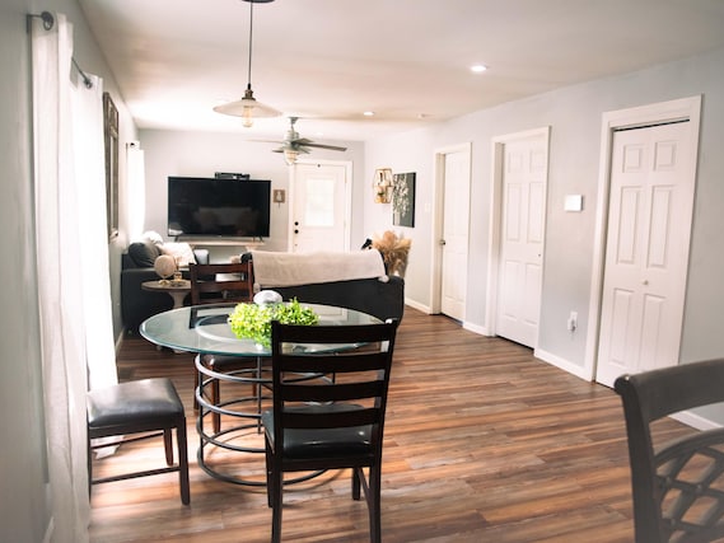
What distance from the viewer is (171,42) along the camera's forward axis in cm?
383

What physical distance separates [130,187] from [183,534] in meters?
5.22

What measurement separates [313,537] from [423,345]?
134 inches

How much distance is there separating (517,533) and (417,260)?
17.9 ft

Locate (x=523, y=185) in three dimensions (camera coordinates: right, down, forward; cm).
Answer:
(158, -84, 564)

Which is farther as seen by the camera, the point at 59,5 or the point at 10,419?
the point at 59,5

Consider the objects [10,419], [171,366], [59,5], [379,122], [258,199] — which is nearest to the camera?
[10,419]

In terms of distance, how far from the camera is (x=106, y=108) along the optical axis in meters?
4.12

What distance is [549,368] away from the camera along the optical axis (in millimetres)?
5006

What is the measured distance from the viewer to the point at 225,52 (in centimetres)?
405

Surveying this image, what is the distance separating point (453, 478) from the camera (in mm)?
2914

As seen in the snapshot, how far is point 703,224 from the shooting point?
12.1ft

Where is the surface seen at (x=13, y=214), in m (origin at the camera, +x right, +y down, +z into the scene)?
(-1.07, -0.18, 1.78)

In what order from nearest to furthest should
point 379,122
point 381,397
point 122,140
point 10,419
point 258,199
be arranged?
point 10,419 → point 381,397 → point 122,140 → point 379,122 → point 258,199

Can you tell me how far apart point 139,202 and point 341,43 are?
445cm

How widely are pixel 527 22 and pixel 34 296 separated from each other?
279 cm

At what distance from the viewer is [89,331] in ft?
9.36

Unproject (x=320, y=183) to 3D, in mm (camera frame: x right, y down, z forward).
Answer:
(-699, -1463, 9651)

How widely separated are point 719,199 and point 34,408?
382 cm

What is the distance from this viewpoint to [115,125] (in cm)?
485

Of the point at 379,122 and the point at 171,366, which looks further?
the point at 379,122

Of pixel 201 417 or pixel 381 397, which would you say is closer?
pixel 381 397

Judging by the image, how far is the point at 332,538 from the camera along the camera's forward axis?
7.75 feet
